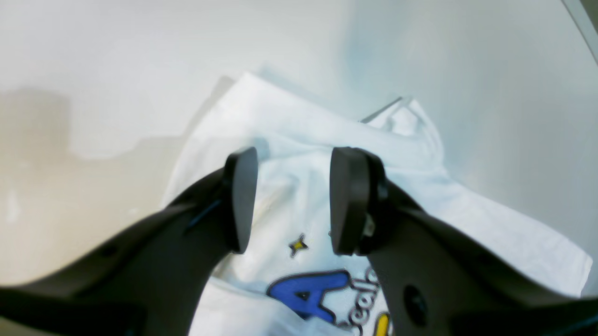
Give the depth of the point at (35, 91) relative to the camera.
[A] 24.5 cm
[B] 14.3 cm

[B]

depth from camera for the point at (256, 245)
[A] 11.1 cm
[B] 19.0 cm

[B]

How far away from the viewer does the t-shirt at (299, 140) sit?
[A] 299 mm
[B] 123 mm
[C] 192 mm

[C]

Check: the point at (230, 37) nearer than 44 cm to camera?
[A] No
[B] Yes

[B]

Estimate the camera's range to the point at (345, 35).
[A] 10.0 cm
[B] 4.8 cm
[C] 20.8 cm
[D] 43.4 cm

[C]

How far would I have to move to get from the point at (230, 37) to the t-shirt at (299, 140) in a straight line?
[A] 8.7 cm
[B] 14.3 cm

[A]

